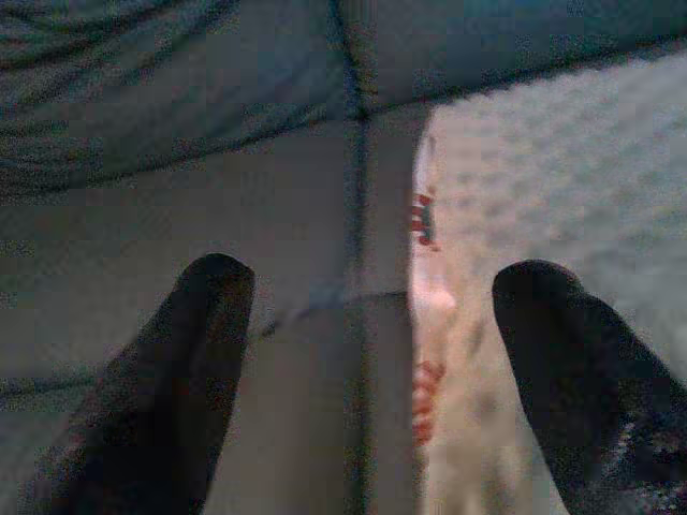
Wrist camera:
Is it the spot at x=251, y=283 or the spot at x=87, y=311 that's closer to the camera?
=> The spot at x=251, y=283
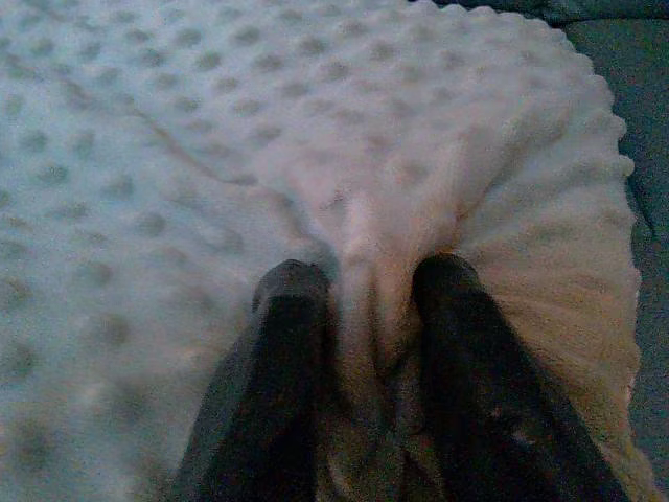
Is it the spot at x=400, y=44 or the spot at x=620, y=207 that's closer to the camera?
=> The spot at x=620, y=207
